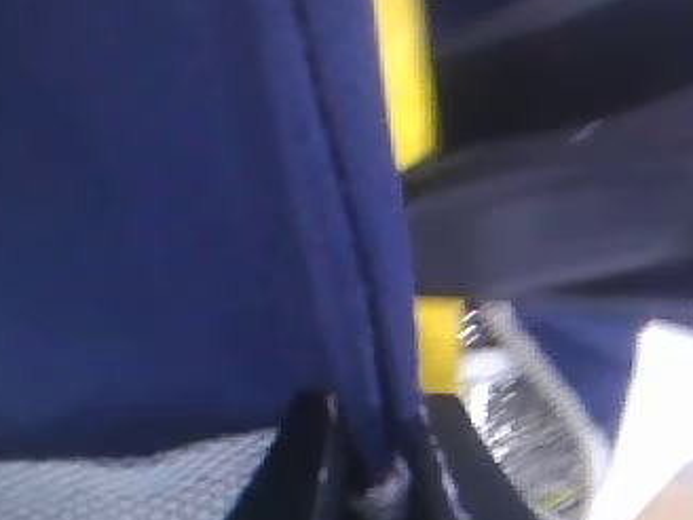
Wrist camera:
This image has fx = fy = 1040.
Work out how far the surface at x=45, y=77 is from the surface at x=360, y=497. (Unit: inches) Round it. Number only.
3

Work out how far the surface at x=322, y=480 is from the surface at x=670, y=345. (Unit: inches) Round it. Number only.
16

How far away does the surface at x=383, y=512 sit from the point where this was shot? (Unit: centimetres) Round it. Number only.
10

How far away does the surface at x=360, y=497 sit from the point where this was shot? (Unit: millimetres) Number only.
102

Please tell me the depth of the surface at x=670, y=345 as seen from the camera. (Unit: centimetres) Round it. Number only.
48

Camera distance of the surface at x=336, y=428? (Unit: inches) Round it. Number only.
4

